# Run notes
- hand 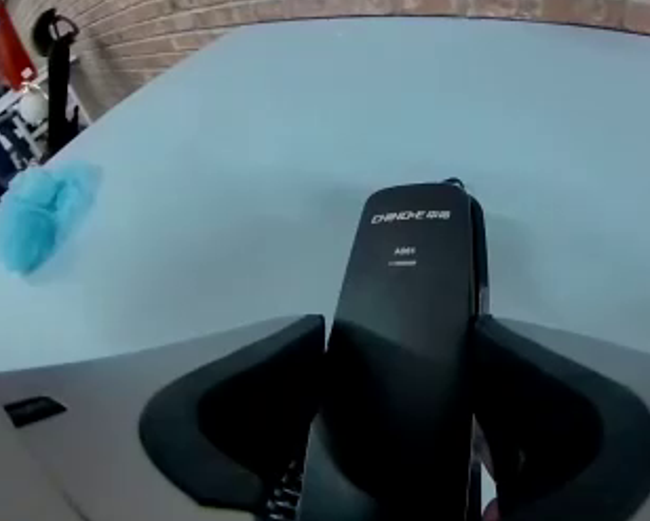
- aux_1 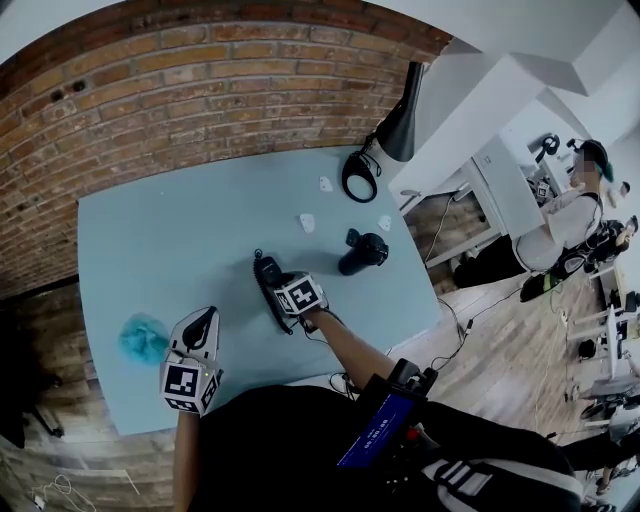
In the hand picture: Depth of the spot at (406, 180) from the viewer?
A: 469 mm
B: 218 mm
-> B
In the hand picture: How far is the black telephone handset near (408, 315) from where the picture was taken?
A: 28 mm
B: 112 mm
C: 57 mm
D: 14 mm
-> B
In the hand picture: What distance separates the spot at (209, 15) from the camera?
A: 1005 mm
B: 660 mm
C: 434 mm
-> B
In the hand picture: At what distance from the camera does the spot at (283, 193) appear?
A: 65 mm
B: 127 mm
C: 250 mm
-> C
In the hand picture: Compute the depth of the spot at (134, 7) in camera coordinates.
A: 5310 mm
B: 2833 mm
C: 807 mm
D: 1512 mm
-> C
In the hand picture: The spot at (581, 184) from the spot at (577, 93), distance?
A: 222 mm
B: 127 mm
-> B
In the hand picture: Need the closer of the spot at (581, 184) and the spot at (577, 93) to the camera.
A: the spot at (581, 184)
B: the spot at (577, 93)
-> A
